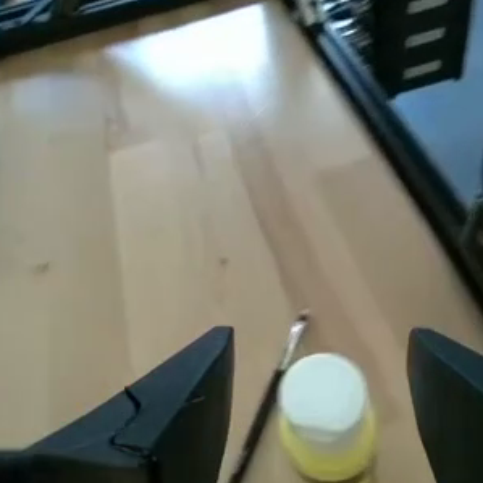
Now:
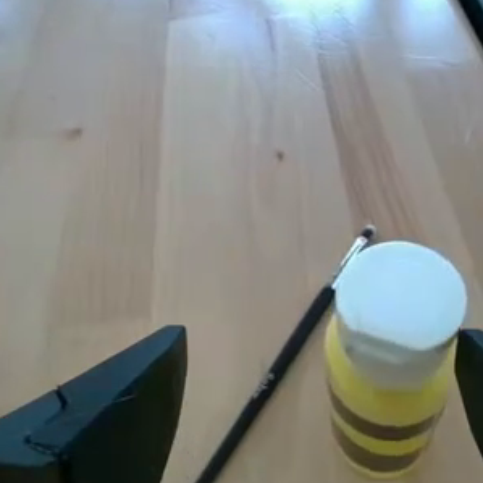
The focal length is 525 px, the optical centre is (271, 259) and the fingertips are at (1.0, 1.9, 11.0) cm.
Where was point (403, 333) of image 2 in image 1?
[330, 420]
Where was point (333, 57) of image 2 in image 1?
[253, 169]
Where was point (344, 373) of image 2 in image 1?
[298, 451]
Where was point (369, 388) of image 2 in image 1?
[317, 458]
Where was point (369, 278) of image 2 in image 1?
[297, 383]
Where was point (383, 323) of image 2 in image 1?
[315, 417]
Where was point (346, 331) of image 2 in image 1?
[292, 424]
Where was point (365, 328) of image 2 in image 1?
[304, 421]
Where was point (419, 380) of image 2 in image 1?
[350, 445]
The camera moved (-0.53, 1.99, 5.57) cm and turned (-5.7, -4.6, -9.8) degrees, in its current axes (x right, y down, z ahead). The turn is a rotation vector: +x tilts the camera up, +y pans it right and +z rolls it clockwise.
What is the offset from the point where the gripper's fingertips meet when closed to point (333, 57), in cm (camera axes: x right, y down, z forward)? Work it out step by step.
Match in image 1: (253, 169)
Lens distortion: small
Without the rotation = (253, 169) rotated by (5.7, 4.6, 9.8) degrees = (316, 116)
Disparity in y = 116 − 57 = 59 px
Pixels from centre = 116 − 259 = -143 px
Depth = (focal length × move down − pixels from centre × move ahead) ÷ disparity = (525 × 1.99 − (-143) × 5.57) ÷ 59 = (1044.75 − (-796.51)) ÷ 59 = 1841.26 ÷ 59 = 31.2 cm
Right of the camera = (x − centre x) × depth ÷ focal length = (333 − 271) × 31.2 ÷ 525 = 3.7 cm
Down from the camera = (y − centre y) × depth ÷ focal length = (57 − 259) × 31.2 ÷ 525 = -12.0 cm
Offset = (right, down, depth) − fingertips = (3.7, -12.0, 31.2) − (1.0, 1.9, 11.0) = (2.7, -13.9, 20.2) cm
Between the fingers? no
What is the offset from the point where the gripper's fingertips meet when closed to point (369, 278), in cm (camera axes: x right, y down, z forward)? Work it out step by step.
Match in image 1: (297, 383)
Lens distortion: small
Without the rotation = (297, 383) rotated by (5.7, 4.6, 9.8) degrees = (322, 336)
Disparity in y = 336 − 278 = 58 px
Pixels from centre = 336 − 259 = 77 px
Depth = (focal length × move down − pixels from centre × move ahead) ÷ disparity = (525 × 1.99 − 77 × 5.57) ÷ 58 = (1044.75 − 428.89) ÷ 58 = 615.86 ÷ 58 = 10.6 cm
Right of the camera = (x − centre x) × depth ÷ focal length = (369 − 271) × 10.6 ÷ 525 = 2.0 cm
Down from the camera = (y − centre y) × depth ÷ focal length = (278 − 259) × 10.6 ÷ 525 = 0.4 cm
Offset = (right, down, depth) − fingertips = (2.0, 0.4, 10.6) − (1.0, 1.9, 11.0) = (1.0, -1.5, -0.4) cm
Between the fingers? maybe
